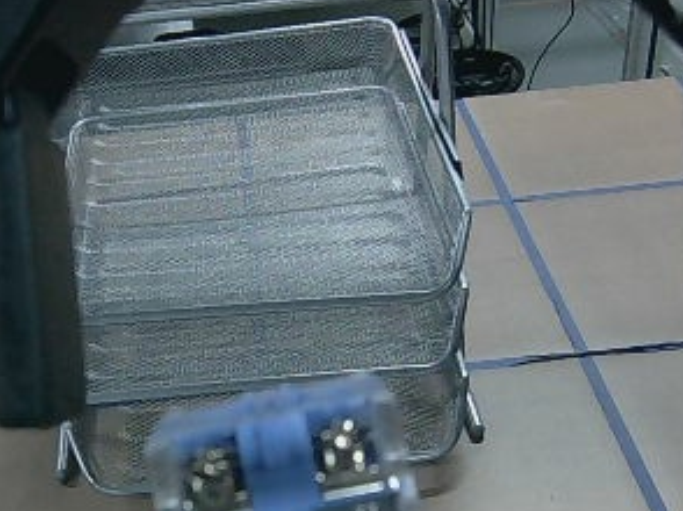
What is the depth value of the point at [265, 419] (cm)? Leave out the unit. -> 13.1
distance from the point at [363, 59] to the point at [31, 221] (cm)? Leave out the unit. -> 75.0
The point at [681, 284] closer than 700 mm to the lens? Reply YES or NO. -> NO
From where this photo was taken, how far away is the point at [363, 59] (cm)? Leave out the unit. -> 87.1
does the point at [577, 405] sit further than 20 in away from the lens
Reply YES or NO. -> YES
